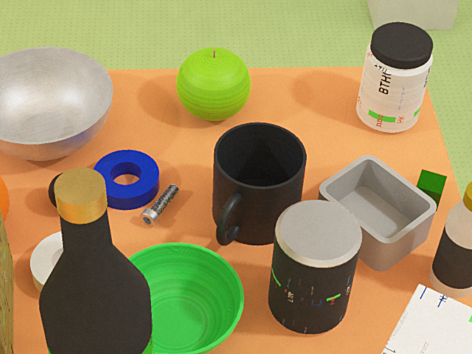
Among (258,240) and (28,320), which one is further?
(258,240)

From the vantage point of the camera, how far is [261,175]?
94.0cm

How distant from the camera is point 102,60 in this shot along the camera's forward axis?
243.0 cm

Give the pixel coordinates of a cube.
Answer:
(431, 184)

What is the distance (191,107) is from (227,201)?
17.7 cm

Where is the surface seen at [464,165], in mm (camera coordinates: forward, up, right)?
(2211, 28, 561)

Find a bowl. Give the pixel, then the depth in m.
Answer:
[189, 297], 0.839 m

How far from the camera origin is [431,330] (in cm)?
56.7

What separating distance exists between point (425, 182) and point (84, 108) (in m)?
0.379

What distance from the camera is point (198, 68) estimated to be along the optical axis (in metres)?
0.959

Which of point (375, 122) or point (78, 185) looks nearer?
point (78, 185)

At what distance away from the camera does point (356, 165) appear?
0.908 meters

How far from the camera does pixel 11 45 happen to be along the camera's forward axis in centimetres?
246.1

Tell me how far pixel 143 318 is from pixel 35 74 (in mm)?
477

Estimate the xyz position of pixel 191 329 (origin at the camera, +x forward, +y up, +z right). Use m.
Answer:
(0.816, -0.138, -0.040)

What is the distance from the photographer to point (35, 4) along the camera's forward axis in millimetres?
2590

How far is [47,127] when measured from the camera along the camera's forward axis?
985 mm

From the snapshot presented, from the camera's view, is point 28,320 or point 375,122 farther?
point 375,122

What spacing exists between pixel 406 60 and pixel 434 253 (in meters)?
0.200
